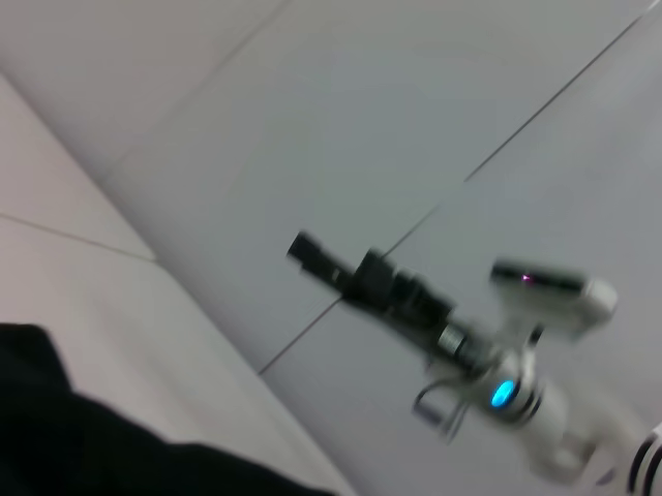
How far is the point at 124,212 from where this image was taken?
961 mm

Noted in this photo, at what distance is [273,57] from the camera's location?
0.944 m

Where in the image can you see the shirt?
[83, 456]

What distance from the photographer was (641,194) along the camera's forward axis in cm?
84.4

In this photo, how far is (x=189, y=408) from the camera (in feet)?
1.905

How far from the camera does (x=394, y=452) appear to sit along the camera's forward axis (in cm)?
86.0

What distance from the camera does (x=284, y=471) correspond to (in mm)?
656

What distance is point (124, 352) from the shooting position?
0.558 m

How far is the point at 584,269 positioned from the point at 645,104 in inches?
9.25

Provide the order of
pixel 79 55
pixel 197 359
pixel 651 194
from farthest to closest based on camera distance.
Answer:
1. pixel 79 55
2. pixel 651 194
3. pixel 197 359

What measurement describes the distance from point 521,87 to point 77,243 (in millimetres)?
614

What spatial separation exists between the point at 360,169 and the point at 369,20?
220 millimetres

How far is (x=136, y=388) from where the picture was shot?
52.1 cm

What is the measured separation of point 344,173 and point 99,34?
44.4 cm

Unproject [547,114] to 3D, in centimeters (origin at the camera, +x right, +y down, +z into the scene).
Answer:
(30.7, -19.0, 87.1)

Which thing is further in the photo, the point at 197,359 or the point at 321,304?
the point at 321,304

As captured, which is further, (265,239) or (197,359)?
(265,239)

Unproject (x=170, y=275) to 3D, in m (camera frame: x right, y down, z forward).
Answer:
(-0.217, 0.032, 0.892)
